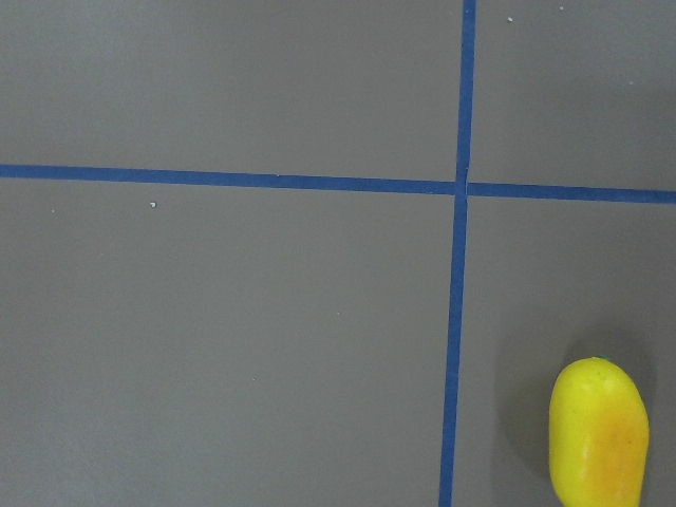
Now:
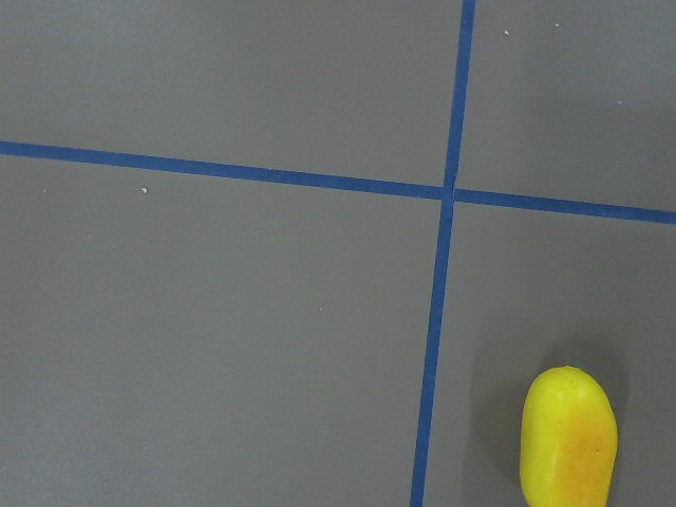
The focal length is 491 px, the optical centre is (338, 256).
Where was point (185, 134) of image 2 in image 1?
[190, 145]
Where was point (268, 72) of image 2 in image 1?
[270, 76]
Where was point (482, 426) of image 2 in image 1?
[508, 422]
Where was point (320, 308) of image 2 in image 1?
[337, 313]
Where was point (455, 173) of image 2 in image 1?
[467, 167]
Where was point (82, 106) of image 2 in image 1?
[86, 123]
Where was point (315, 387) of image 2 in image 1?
[337, 392]
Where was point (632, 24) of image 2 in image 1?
[639, 2]
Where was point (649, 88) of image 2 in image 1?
[661, 66]
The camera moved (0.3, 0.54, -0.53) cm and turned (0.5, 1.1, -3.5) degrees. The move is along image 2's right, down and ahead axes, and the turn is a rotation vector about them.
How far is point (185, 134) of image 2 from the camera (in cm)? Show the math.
Same point in image 1: (190, 145)
Lens distortion: small
Corrected for the turn = (190, 145) rotated by (-0.5, -1.1, 3.5) degrees = (187, 140)
Shift in y = 140 - 134 = 6 px, too small to triangulate
Depth ≈ 37.1 cm
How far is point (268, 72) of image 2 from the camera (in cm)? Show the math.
Same point in image 1: (270, 76)
Lens distortion: small
Corrected for the turn = (270, 76) rotated by (-0.5, -1.1, 3.5) degrees = (272, 76)
Shift in x = 272 - 268 = 4 px, too small to triangulate
Depth ≈ 37.1 cm
